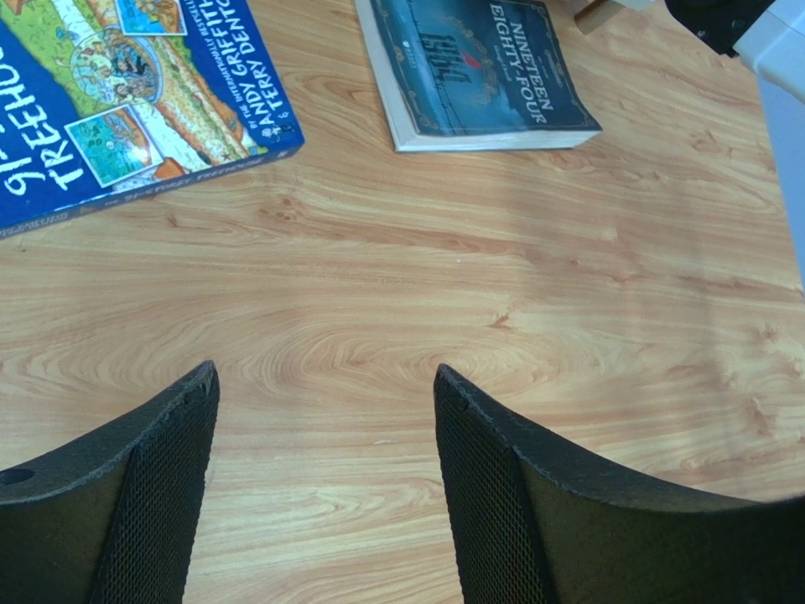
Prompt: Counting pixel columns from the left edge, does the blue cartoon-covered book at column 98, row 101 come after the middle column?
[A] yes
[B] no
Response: [B] no

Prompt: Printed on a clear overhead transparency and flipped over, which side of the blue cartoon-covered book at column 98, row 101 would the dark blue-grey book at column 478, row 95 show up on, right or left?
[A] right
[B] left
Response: [B] left

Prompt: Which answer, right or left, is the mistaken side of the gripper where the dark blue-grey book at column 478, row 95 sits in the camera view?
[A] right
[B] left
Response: [B] left

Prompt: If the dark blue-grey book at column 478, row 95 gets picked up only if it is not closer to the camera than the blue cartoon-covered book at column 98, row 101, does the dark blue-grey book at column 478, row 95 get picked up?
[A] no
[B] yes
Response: [B] yes

